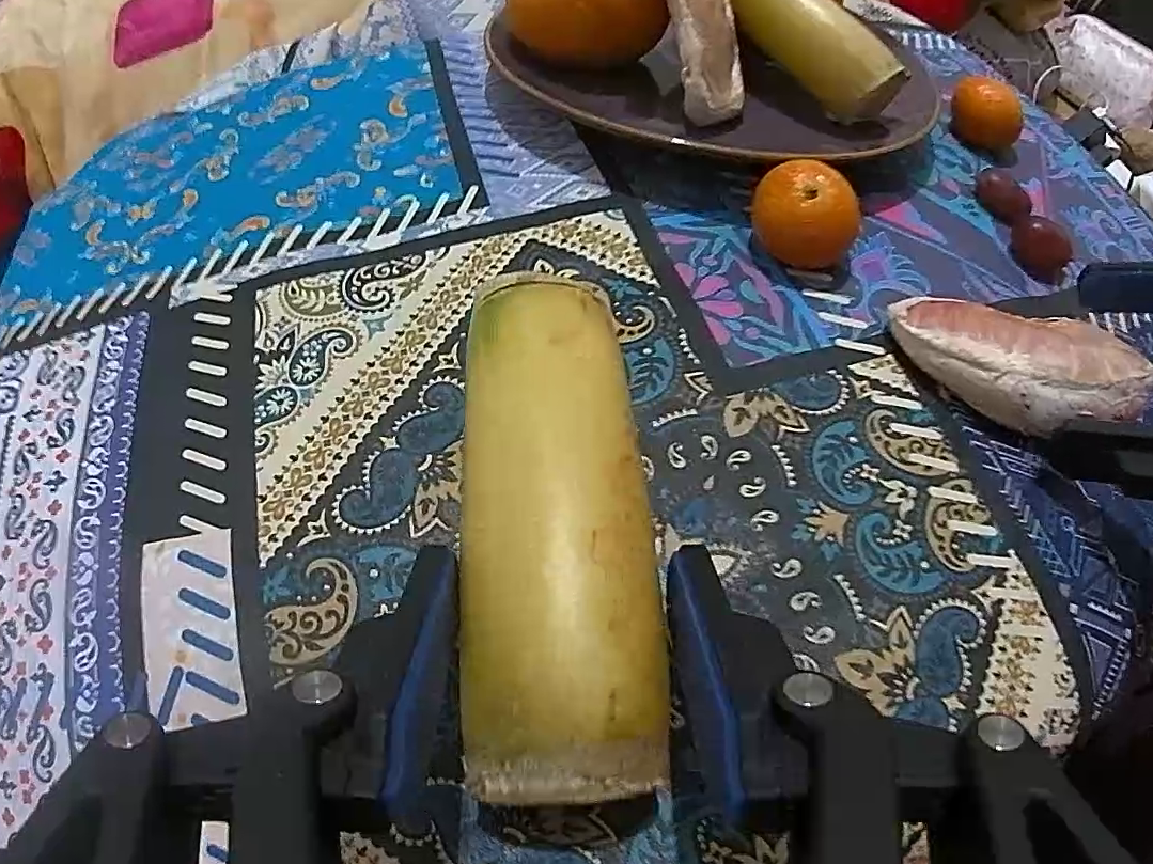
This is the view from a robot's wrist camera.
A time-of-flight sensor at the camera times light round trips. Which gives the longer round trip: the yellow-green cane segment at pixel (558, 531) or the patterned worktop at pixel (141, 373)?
The patterned worktop
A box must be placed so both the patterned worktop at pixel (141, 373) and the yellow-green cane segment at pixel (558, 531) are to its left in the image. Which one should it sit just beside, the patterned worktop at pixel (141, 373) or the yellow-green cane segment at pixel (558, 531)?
The yellow-green cane segment
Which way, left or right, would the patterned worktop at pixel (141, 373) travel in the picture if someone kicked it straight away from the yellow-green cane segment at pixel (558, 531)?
Left
